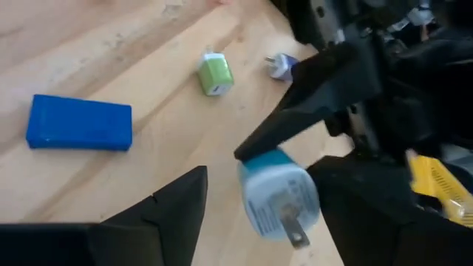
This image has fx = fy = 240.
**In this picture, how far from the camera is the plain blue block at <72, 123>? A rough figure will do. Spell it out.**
Six inches

